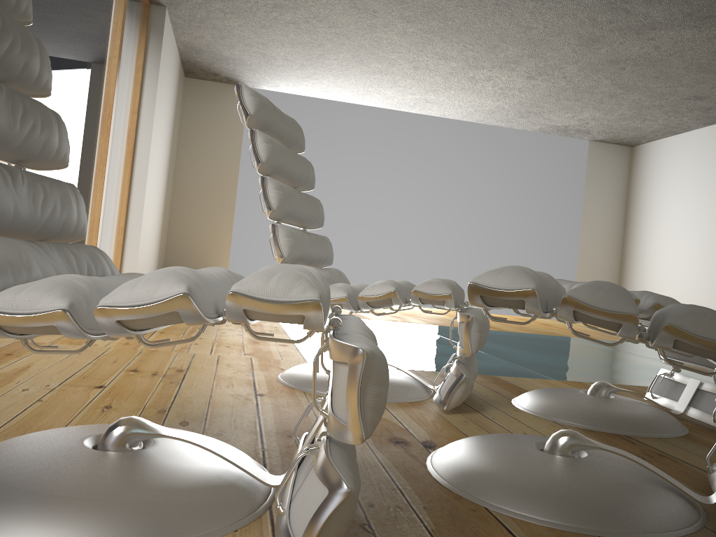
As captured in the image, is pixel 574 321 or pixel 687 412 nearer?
pixel 574 321

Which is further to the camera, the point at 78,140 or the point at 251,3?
the point at 251,3

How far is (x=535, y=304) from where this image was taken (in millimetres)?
1094

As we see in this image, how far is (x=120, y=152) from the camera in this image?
15.6 feet

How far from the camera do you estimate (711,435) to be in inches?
75.6

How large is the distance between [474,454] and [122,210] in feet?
14.5

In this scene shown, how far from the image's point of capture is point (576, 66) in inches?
223

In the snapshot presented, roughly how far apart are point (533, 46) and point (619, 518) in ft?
16.1

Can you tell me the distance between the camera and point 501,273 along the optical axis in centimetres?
113

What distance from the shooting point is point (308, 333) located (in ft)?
2.92

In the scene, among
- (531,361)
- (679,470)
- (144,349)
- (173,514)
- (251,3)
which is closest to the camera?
(173,514)

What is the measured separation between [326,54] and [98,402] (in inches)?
198

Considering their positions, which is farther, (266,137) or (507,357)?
(507,357)

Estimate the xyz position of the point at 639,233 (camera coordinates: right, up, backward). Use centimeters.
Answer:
(370, 22, -814)

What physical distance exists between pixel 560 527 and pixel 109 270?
3.12 ft

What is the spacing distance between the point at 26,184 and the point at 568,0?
4257 millimetres

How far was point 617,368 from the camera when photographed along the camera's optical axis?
345cm

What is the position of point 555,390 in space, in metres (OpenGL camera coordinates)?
(0.67, -0.48, -2.11)

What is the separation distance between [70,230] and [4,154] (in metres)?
0.19

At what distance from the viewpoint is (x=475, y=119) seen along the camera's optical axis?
7.88 m

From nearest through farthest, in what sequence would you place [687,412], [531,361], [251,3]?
[687,412] → [531,361] → [251,3]

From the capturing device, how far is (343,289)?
1.95 meters

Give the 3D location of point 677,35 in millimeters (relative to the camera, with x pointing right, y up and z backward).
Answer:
(2471, 1658, -4788)
